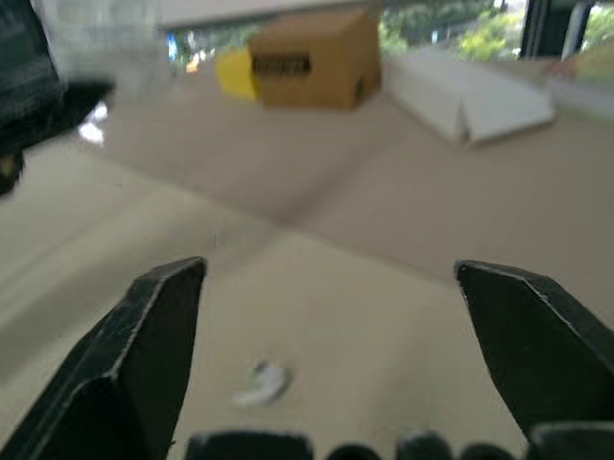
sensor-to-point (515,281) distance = 7.8 cm
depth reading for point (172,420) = 7.2 cm
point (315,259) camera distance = 28.2 cm
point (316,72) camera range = 45.0 cm
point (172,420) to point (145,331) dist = 2.1 cm
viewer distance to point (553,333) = 6.6 cm
